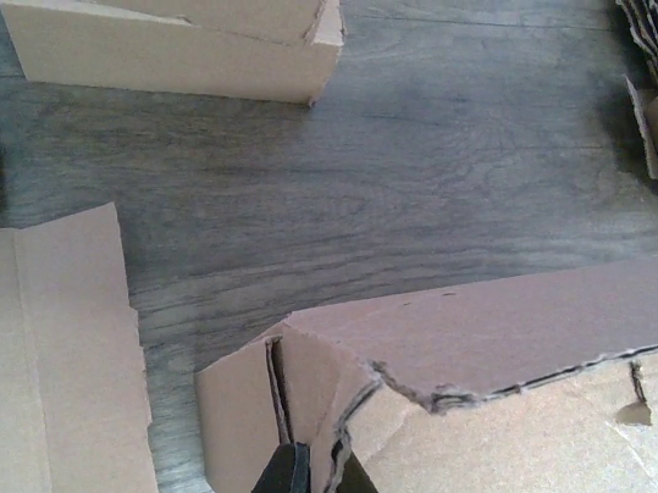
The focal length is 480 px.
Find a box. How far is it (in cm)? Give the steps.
Position in the image: (81, 43)
Edge pixels: (17, 51), (339, 51)
Size in the image = 339 − 17 = 322 px
Physical size ≈ 18.1 cm
Depth = focal length × physical size / size in the image = 480 × 18.1 / 322 = 27.0 cm
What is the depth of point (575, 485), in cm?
13.0
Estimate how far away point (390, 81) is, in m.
0.37
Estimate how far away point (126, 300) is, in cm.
24.9
